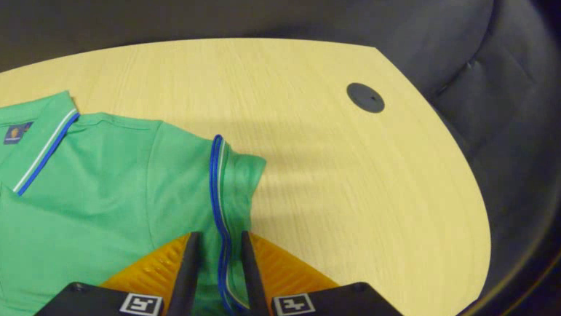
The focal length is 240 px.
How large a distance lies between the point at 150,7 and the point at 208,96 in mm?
162

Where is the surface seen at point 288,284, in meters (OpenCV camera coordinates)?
(0.008, 0.065, 0.093)

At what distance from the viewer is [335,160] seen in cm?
20.8

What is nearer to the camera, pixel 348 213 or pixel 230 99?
pixel 348 213

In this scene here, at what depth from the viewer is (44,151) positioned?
12.4 cm

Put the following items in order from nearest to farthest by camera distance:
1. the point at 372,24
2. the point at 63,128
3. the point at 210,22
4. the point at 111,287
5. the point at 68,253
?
the point at 111,287 → the point at 68,253 → the point at 63,128 → the point at 210,22 → the point at 372,24

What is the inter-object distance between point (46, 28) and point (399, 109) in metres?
0.50

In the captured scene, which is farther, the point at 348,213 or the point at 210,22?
the point at 210,22

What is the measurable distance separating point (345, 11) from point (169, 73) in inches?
11.39

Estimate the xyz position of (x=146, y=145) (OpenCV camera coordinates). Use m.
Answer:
(-0.106, -0.009, 0.165)

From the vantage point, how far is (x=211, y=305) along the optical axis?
0.12 m

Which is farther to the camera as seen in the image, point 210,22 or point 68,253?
point 210,22

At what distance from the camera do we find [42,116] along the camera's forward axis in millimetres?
133

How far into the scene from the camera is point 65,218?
0.350 feet

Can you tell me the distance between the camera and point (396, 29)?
0.34 metres

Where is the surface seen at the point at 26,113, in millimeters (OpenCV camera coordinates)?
(-262, -46, 130)

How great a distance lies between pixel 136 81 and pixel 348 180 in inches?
9.51

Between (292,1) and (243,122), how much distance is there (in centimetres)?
22.1

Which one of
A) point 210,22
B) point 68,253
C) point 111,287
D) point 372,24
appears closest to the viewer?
point 111,287

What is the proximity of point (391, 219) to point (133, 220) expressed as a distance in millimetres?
205

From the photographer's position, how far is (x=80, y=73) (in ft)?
0.62

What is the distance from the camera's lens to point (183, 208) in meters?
0.15

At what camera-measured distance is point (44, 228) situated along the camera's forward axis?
94 millimetres
